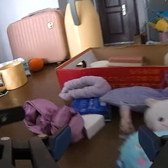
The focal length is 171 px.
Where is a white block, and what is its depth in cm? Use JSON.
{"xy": [93, 122], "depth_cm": 27.5}
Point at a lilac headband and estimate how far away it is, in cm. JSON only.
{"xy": [85, 88], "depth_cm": 33.2}
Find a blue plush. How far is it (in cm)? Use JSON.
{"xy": [134, 156], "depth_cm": 17.6}
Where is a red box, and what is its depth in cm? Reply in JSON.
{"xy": [127, 73], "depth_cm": 35.2}
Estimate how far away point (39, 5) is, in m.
2.711
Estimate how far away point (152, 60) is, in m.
0.537
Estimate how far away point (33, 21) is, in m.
0.659
